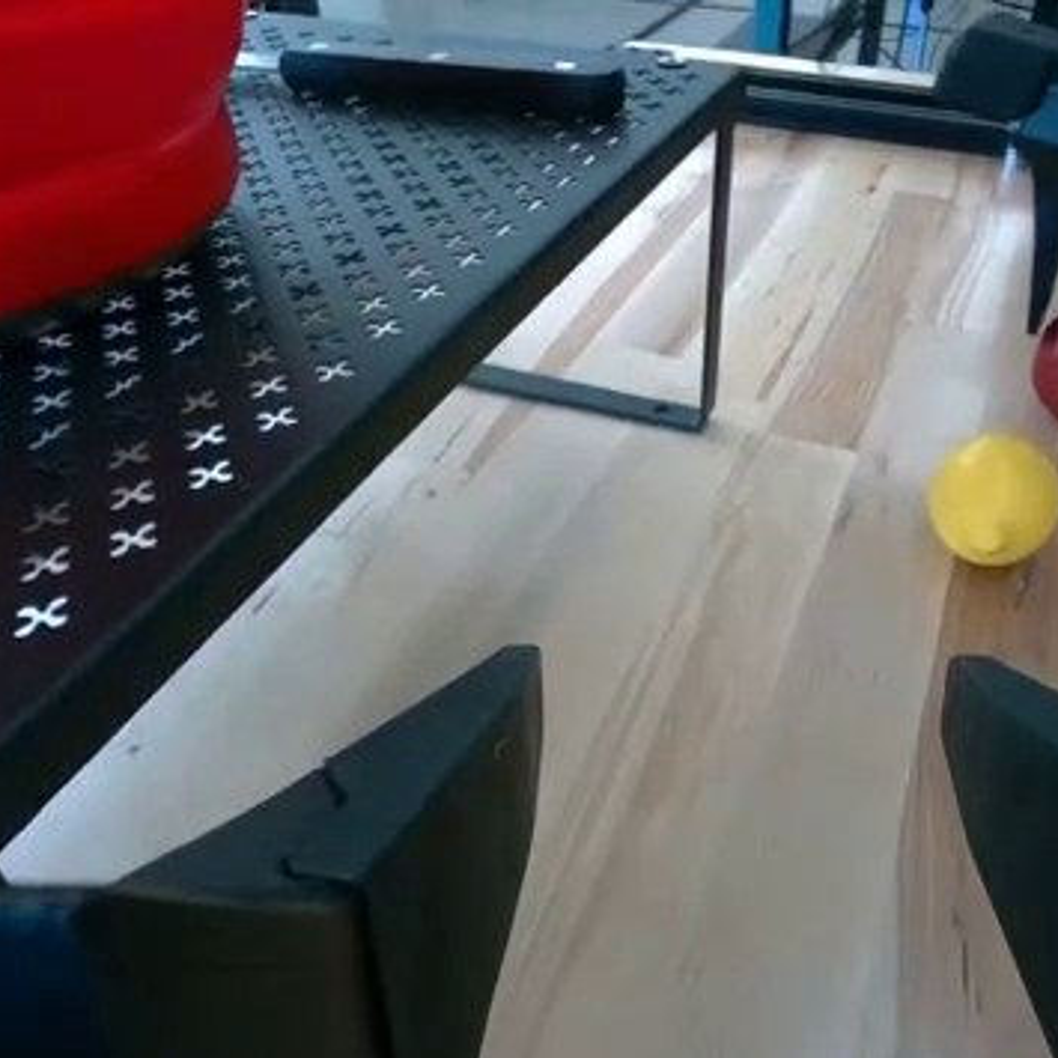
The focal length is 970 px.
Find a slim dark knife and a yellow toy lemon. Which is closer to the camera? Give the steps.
Slim dark knife: at (570, 87), depth ~ 26.8 cm
Yellow toy lemon: at (999, 481), depth ~ 31.7 cm
Compare the depths: 26.8 < 31.7
Closer: slim dark knife
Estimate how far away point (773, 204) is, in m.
0.57
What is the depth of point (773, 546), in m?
0.34
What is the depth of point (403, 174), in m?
0.24
